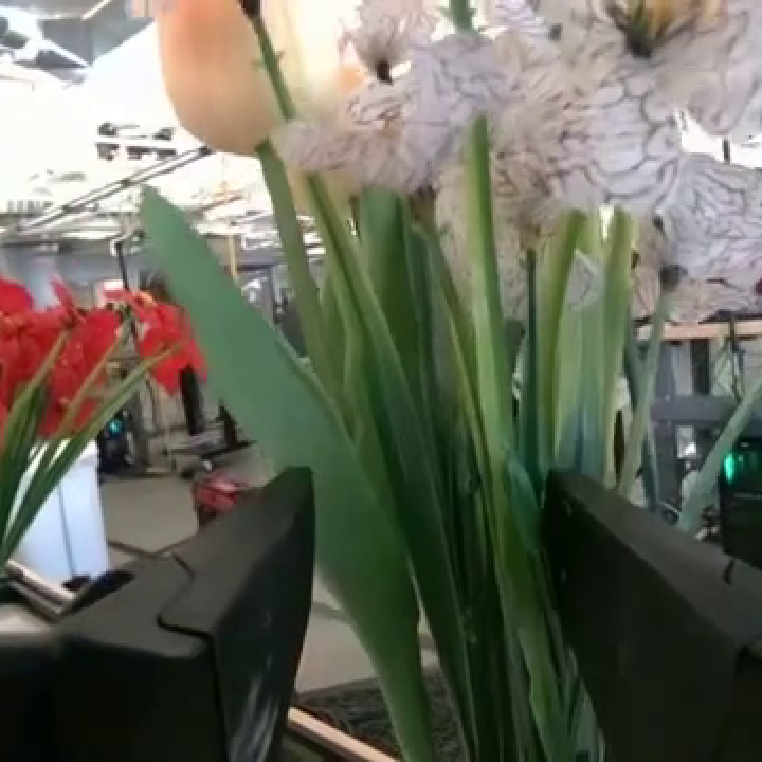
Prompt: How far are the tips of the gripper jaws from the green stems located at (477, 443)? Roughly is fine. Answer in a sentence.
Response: The gap from the gripper tips to the green stems located at (477, 443) is around 1 cm.

